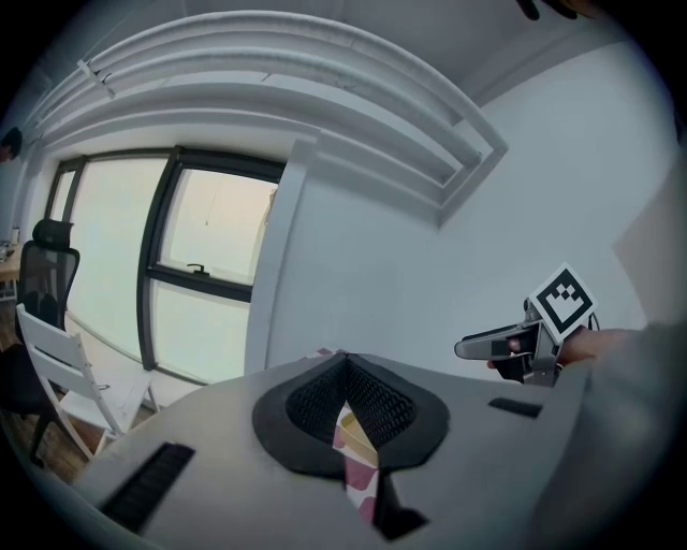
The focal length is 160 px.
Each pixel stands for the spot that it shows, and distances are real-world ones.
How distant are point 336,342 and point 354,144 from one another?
1140mm

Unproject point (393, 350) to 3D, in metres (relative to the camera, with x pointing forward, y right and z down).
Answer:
(0.966, 0.316, 0.497)

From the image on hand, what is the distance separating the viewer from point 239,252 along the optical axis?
3.048 feet

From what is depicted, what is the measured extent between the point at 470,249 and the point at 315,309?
0.91m

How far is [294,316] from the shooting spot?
2.563 ft

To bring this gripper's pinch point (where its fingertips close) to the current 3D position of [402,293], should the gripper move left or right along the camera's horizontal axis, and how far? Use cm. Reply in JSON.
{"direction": "right", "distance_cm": 34.2}

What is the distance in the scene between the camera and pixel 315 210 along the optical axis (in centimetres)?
77.1

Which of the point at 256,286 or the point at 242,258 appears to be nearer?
the point at 256,286

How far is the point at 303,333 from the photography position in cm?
79.9

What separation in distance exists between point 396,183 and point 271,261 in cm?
84.5

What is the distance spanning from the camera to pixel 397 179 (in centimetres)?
89.3

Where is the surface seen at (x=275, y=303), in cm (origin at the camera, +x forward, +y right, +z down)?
(74.6, -33.6, 14.4)

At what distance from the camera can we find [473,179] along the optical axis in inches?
29.51

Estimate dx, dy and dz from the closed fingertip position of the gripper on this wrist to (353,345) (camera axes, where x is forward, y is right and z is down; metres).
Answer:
(0.775, 0.045, 0.358)

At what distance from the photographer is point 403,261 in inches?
36.87

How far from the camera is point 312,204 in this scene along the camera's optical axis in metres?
0.77

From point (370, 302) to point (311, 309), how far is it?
327 mm

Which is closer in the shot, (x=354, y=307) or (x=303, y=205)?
(x=303, y=205)

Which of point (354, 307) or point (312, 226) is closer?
point (312, 226)

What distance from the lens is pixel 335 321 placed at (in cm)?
84.4

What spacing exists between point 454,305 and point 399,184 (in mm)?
790

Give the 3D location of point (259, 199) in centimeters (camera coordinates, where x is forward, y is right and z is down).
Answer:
(92.5, -55.1, -48.4)

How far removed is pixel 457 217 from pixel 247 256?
135.4 centimetres

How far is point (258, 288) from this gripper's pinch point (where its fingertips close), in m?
0.70

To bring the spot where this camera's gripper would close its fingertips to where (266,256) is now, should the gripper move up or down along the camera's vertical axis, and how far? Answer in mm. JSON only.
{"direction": "up", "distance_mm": 133}
